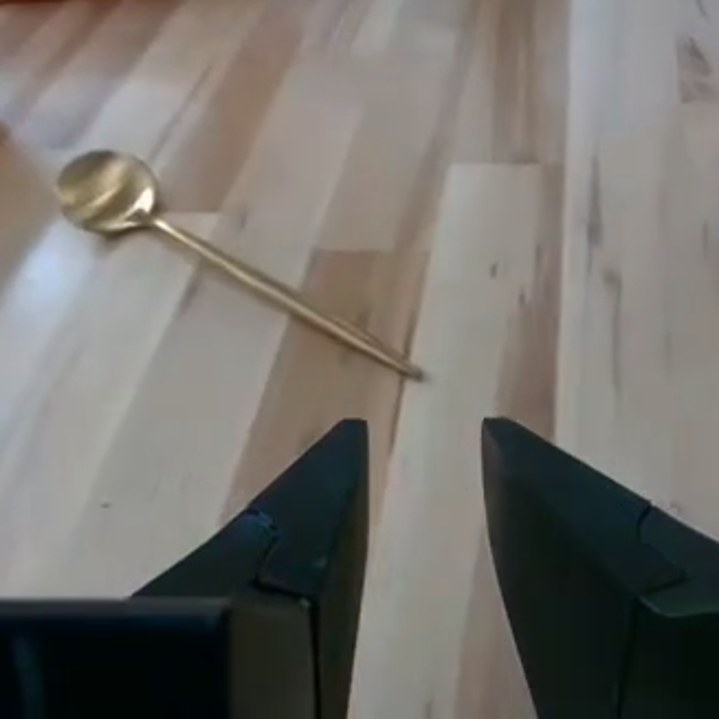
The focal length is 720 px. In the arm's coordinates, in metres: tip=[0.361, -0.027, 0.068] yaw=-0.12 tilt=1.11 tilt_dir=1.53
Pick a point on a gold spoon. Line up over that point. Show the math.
Gold spoon: pixel (234, 273)
Where the gripper would land: (462, 641)
Error right in the image ≈ -0.070 m
Error up in the image ≈ 0.134 m
Image right, in the arm's axes = (cos(yaw), sin(yaw)) = (cos(-0.12), sin(-0.12)) = (0.993, -0.120)
Image up, in the arm's axes = (-sin(yaw), cos(yaw)) = (0.120, 0.993)
Move = error right · image right + error up · image up = -0.070 · (0.993, -0.120) + 0.134 · (0.120, 0.993) = (-0.053, 0.141) m
Goal = tip + move = (0.361, -0.027) + (-0.053, 0.141) = (0.308, 0.114) m
Distance to move = √((-0.053)² + 0.141²) = 0.151 m
Lined up before moving (within 0.02 m)? 0.151 ≥ 0.02, so no
